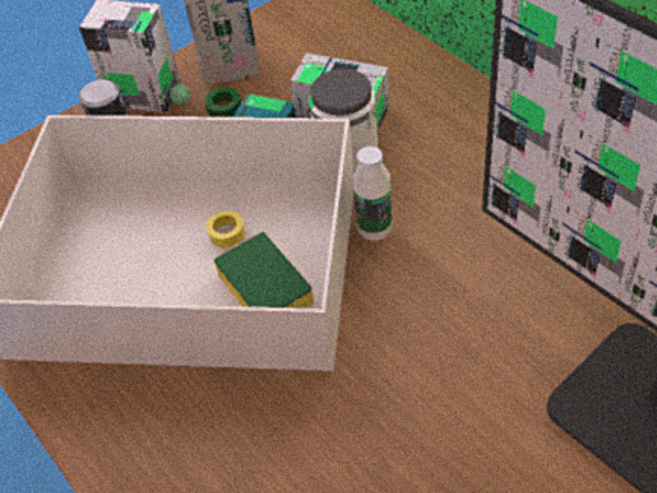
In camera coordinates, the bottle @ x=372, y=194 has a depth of 1109mm.
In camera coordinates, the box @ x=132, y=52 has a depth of 1285mm.
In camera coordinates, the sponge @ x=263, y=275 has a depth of 1112mm.
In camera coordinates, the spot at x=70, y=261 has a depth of 1196mm.
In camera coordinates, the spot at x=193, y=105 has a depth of 1374mm.
